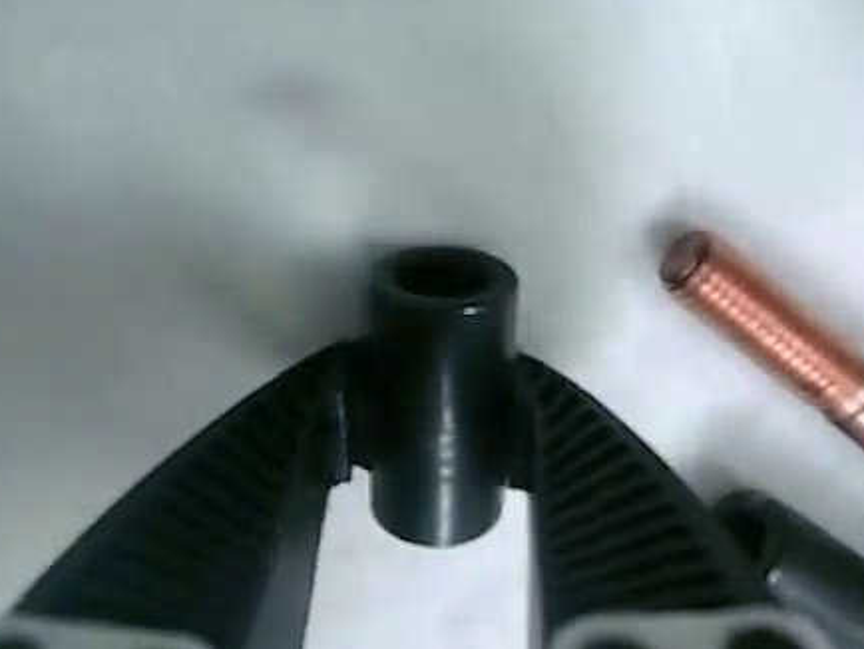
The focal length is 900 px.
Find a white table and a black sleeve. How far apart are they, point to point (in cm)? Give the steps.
White table: at (96, 6), depth ≈ 9.8 cm
Black sleeve: at (440, 317), depth ≈ 11.2 cm
Gap in the image plane ≈ 5.1 cm
Depth gap = 11.2 - 9.8 = 1.4 cm
Total distance = √(gap in the image plane² + depth gap²) = √(5.1² + 1.4²) = 5.3 cm
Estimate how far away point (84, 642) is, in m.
0.076
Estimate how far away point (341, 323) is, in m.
0.117
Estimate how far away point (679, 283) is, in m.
0.112
